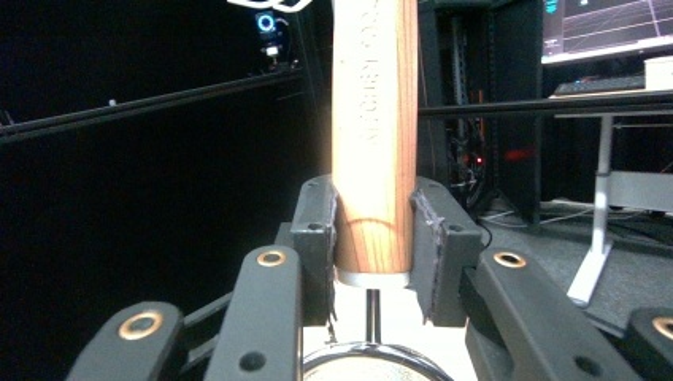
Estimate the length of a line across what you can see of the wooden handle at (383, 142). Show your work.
True span: about 2.4 cm
Endpoints: (332, 142), (415, 142)
Apparent span = 415 - 332 = 83 px
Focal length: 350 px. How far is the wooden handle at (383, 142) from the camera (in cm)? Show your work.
Depth = focal length * true span / apparent span = 350 * 2.4 / 83 = 10.1 cm
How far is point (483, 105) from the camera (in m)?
1.030
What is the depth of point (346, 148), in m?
0.098
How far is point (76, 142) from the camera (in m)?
0.962
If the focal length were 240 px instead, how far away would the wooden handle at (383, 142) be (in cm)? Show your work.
Depth = focal length * true span / apparent span = 240 * 2.4 / 83 = 6.9 cm
